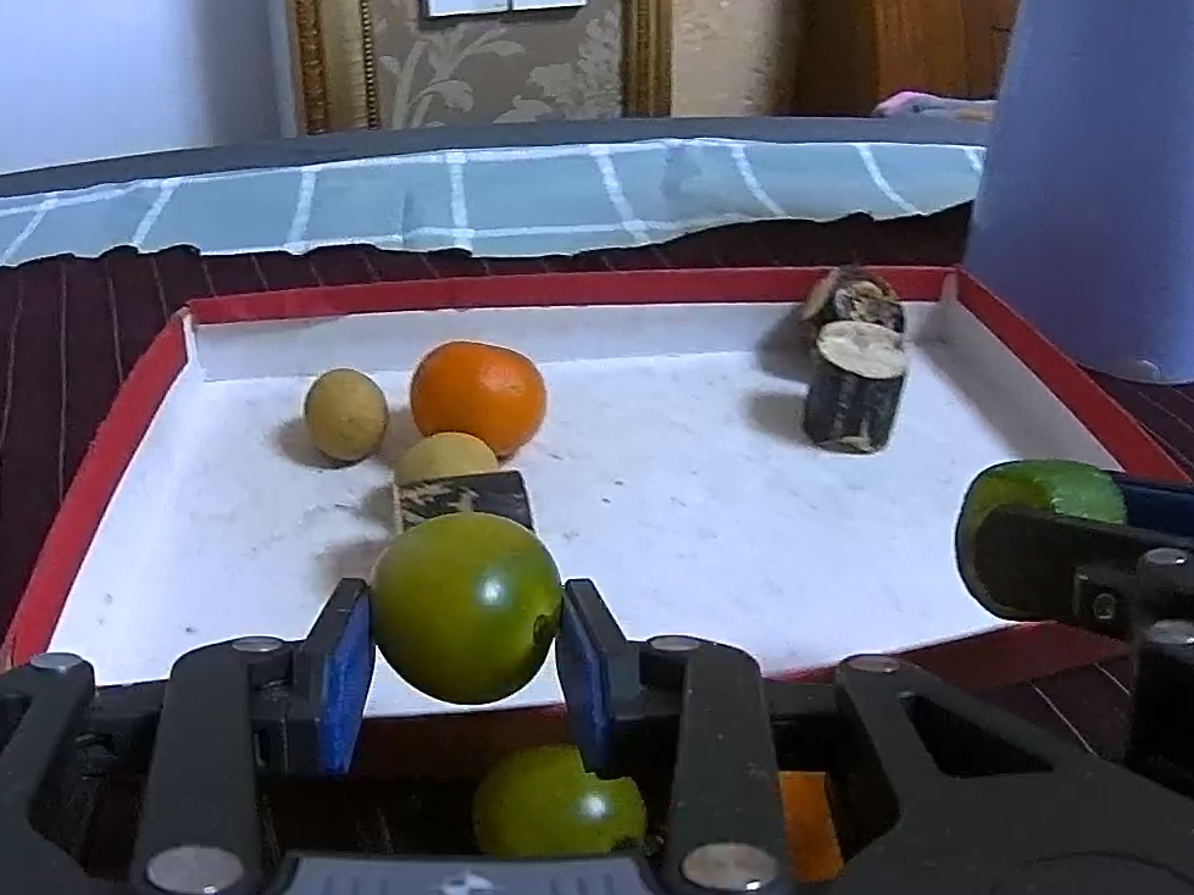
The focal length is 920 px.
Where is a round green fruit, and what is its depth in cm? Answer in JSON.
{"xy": [462, 591], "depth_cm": 13.8}
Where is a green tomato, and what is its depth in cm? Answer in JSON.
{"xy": [537, 806], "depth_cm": 16.1}
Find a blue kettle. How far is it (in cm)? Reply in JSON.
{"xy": [1127, 200], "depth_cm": 30.4}
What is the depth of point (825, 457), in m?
0.289
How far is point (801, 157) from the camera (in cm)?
55.4
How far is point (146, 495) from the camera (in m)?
0.273
